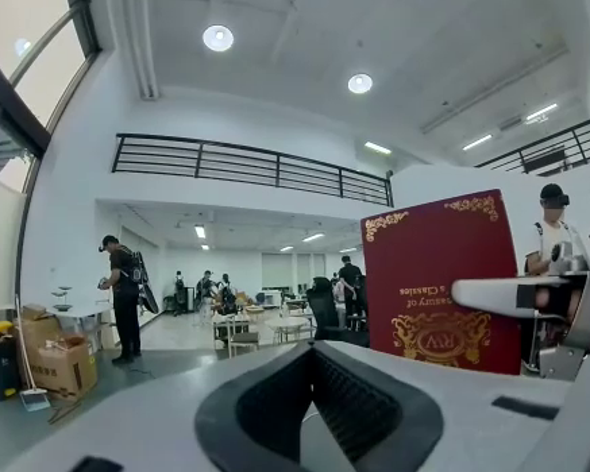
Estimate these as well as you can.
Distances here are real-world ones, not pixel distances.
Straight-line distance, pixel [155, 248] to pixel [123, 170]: 4.60 m.
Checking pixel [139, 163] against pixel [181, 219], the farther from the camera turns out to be pixel [181, 219].
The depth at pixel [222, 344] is 3.31 m.
